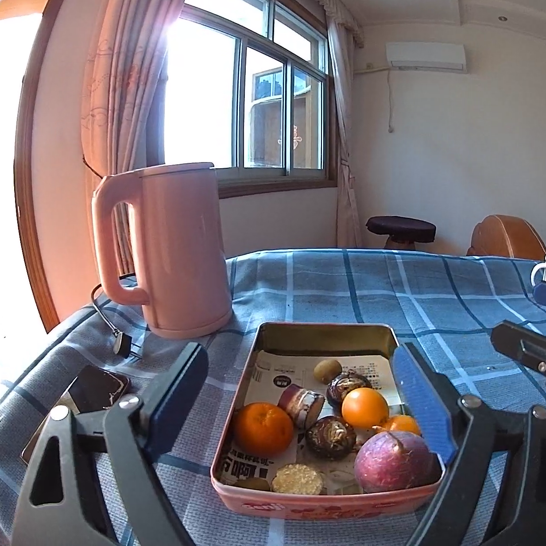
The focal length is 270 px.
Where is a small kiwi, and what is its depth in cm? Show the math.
Position in the image: (328, 371)
Opposite edges: (315, 379), (338, 361)
Apparent span = √((338 - 315)² + (379 - 361)²) = 29 px
Actual span ≈ 3.0 cm
Distance from the camera = focal length × actual span / apparent span = 270 × 3.0 / 29 = 27.9 cm
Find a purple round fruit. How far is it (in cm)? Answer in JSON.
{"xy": [393, 462], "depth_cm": 12.2}
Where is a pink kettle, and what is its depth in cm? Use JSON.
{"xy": [173, 253], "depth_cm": 31.0}
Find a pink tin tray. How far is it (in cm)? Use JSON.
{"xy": [329, 329], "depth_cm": 29.8}
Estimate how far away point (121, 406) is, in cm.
6.6
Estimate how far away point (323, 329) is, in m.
0.298
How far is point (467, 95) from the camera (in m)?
1.737
